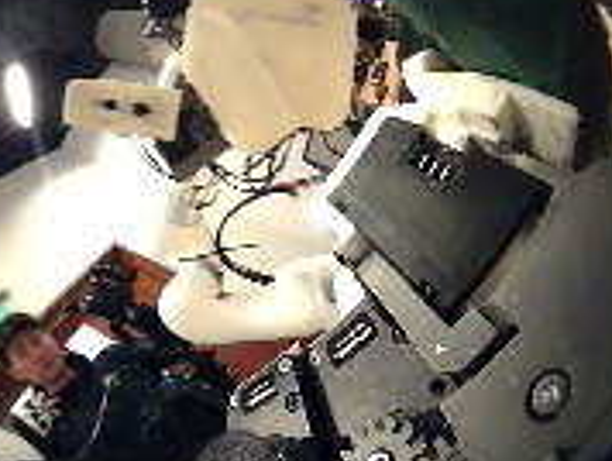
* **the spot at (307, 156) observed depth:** 204.9 cm
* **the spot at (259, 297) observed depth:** 43.0 cm
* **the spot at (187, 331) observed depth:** 39.1 cm
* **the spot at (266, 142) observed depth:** 13.8 cm
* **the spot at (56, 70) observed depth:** 147.6 cm
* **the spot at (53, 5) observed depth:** 105.3 cm
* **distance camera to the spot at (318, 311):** 42.0 cm
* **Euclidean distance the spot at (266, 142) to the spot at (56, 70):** 315.5 cm
